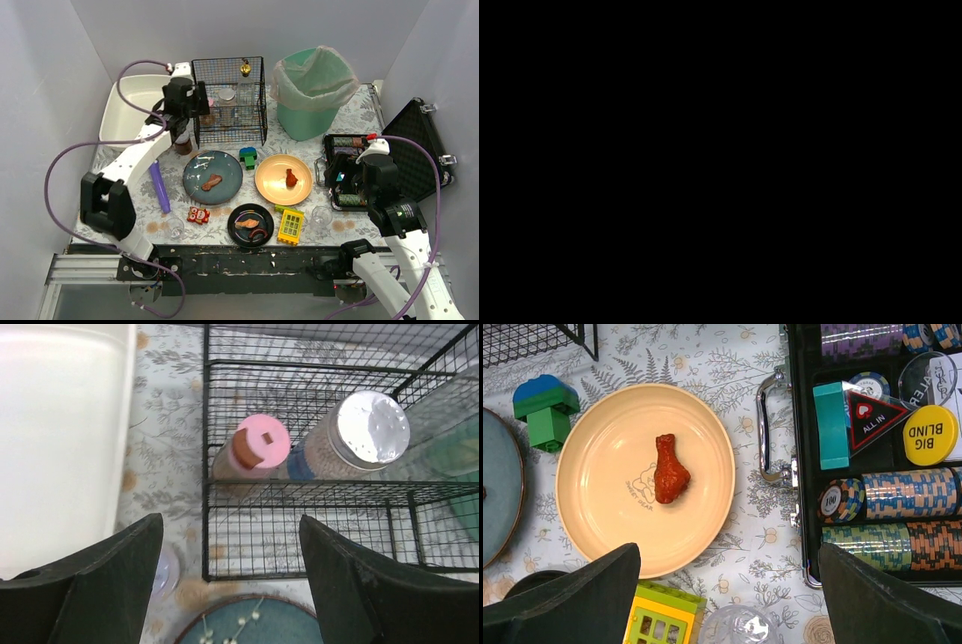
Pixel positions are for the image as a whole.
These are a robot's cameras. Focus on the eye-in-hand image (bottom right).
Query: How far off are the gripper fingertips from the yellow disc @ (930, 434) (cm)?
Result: Approximately 22.5 cm
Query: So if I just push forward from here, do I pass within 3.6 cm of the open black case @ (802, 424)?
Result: No
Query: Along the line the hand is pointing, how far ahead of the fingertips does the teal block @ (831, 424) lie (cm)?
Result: Approximately 17.7 cm
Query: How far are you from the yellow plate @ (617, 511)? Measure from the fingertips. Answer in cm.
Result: Approximately 25.6 cm
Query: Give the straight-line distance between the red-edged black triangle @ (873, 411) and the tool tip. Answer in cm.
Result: Approximately 22.9 cm
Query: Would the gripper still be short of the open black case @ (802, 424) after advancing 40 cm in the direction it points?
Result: No
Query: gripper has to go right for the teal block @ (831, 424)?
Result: Yes
